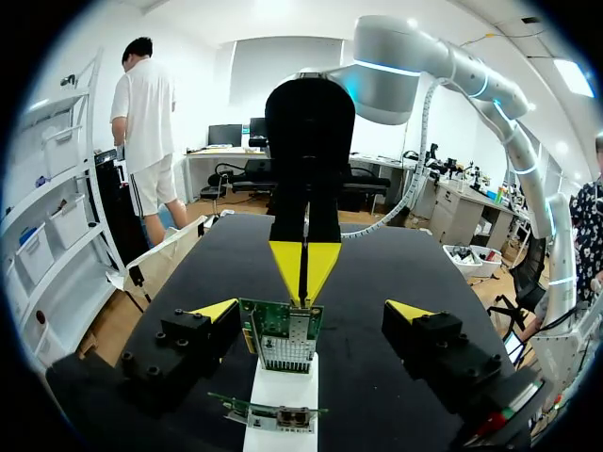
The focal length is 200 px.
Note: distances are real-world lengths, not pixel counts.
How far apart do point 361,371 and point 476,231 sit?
2.19 metres

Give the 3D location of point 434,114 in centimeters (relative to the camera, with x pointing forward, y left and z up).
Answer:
(215.5, -185.0, 173.4)

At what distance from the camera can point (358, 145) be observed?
2618 mm

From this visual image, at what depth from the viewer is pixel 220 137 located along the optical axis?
2594mm

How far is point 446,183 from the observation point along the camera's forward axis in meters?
1.64

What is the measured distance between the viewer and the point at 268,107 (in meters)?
0.12

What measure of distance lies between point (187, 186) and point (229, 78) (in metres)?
1.80

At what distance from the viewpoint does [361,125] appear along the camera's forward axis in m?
2.49

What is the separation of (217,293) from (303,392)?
8.91 inches

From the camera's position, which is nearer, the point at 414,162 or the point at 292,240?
the point at 292,240

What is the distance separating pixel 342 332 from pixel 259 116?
3.02 m

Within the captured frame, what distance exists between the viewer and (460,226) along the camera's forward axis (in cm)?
153.1

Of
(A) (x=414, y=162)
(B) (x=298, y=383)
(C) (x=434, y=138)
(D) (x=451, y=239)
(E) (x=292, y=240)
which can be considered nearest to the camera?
(E) (x=292, y=240)

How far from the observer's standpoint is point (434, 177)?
5.776 feet

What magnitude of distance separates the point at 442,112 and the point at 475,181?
3.745 ft

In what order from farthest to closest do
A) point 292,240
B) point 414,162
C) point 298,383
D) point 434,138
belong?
point 434,138 > point 414,162 > point 298,383 > point 292,240

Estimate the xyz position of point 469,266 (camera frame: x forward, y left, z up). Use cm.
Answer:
(136.7, -145.6, -33.6)

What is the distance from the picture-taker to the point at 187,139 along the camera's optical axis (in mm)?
2102

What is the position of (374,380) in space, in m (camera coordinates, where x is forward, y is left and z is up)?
(0.201, -0.086, -0.204)

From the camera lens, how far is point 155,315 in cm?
23.9

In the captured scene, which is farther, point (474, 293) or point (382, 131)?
point (382, 131)

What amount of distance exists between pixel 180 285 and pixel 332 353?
0.30 metres

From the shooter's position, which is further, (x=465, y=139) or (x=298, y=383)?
(x=465, y=139)
